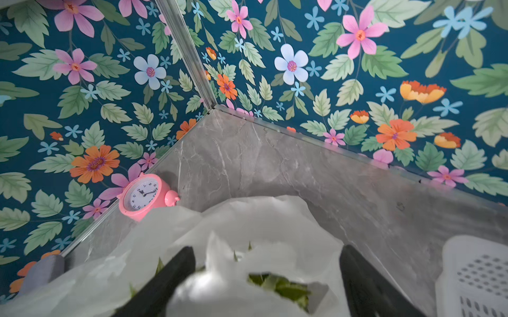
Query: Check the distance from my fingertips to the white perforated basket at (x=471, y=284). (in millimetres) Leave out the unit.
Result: 379
